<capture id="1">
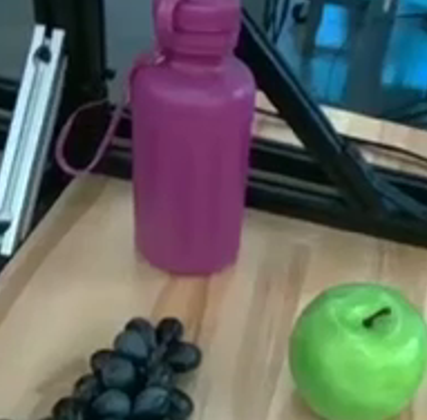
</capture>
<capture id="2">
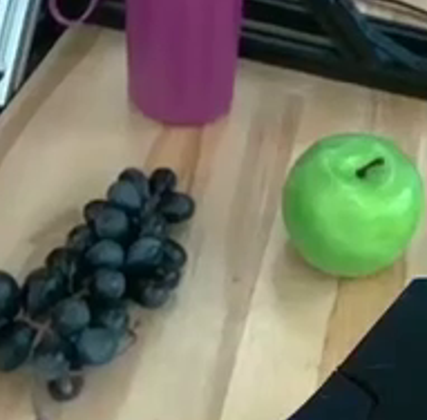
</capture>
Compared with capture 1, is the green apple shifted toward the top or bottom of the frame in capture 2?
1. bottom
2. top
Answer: 2
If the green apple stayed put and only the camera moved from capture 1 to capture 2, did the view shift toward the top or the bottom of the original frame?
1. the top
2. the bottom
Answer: 2
